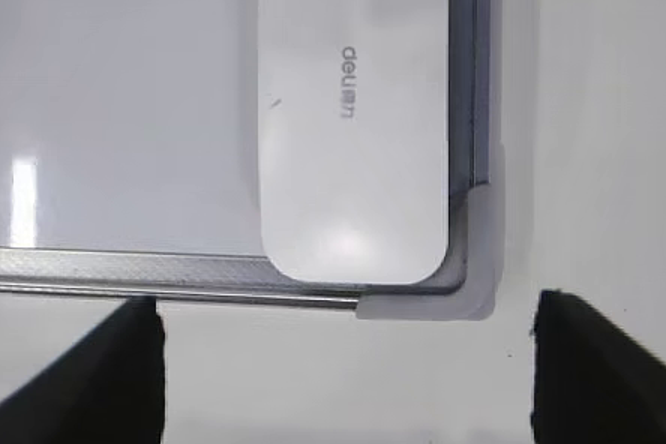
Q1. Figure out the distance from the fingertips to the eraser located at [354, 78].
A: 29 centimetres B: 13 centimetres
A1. B

